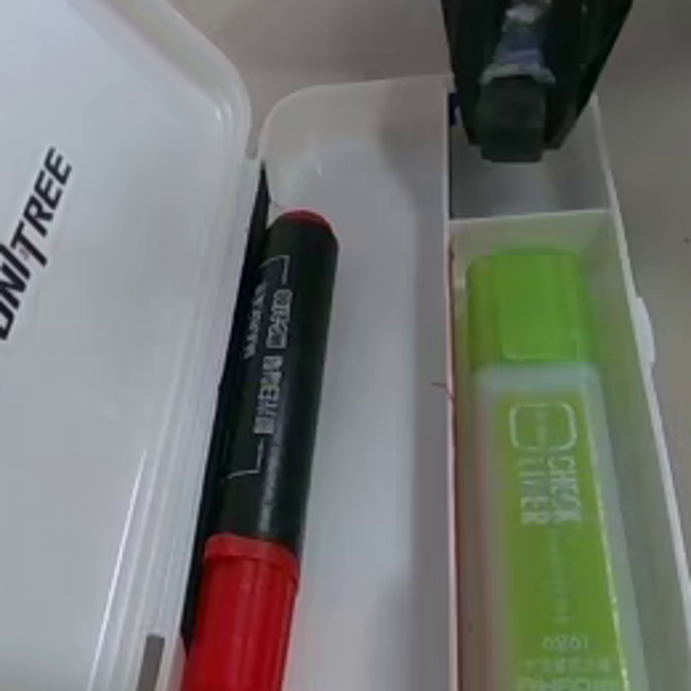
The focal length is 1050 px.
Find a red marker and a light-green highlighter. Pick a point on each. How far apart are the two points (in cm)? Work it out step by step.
Red marker: at (253, 559), depth ≈ 19.3 cm
Light-green highlighter: at (564, 660), depth ≈ 17.8 cm
Offset in the image plane ≈ 5.5 cm
Depth offset = 19.3 − 17.8 = 1.5 cm
Straight-line distance = √(offset in the image plane² + depth offset²) = √(5.5² + 1.5²) = 5.7 cm
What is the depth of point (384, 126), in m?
0.288
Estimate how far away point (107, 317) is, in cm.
21.3
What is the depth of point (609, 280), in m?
0.229
